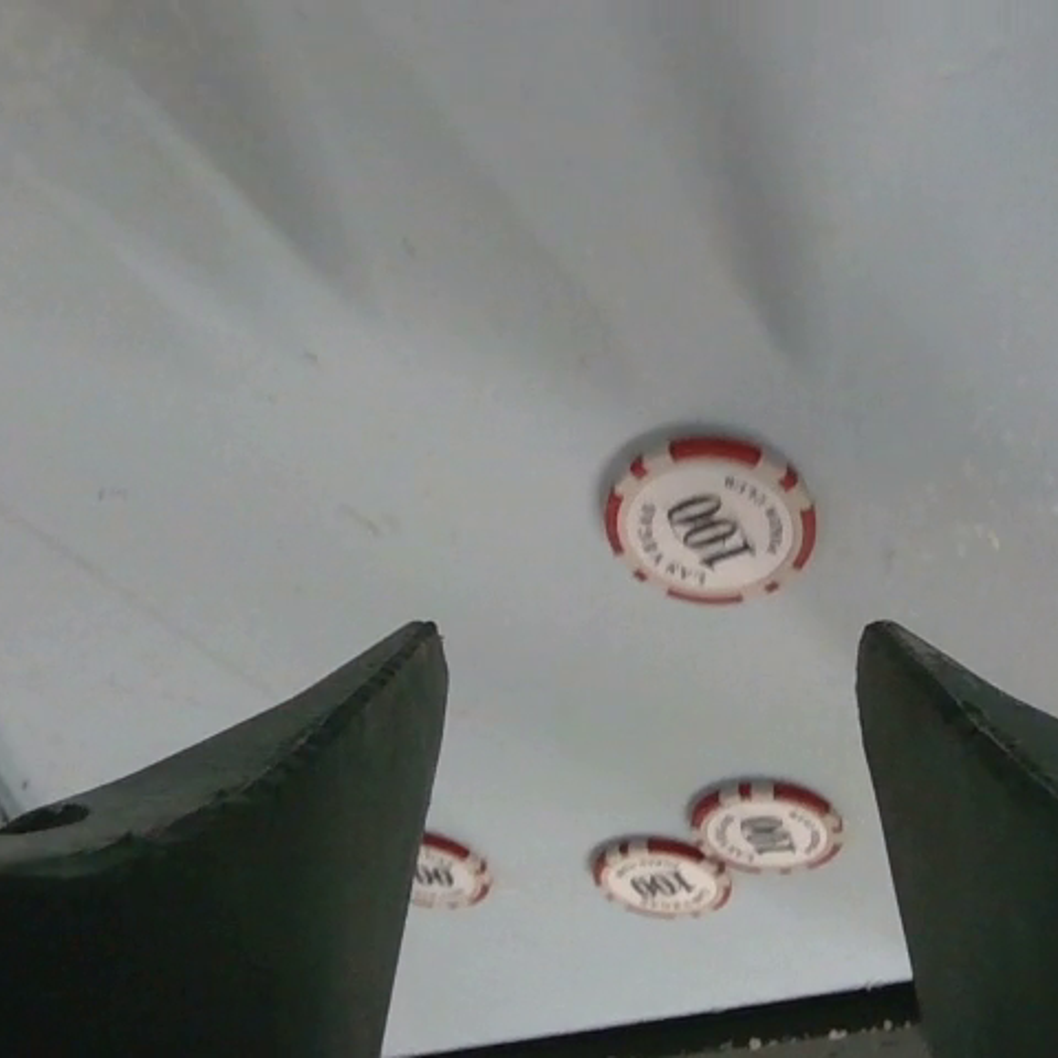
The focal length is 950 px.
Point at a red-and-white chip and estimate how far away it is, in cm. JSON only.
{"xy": [710, 523], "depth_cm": 18.4}
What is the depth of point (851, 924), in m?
0.284
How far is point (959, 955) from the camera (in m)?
0.099
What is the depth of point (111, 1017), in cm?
6.1
